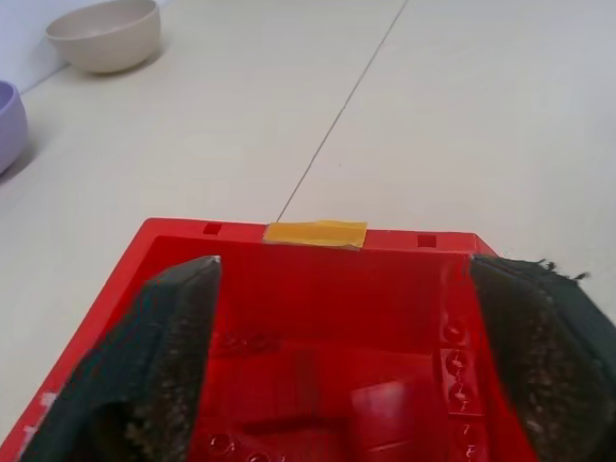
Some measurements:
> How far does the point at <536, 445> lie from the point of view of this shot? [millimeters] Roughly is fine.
70 millimeters
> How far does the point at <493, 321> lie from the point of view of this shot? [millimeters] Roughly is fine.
88 millimeters
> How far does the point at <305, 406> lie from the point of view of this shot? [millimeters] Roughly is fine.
182 millimeters
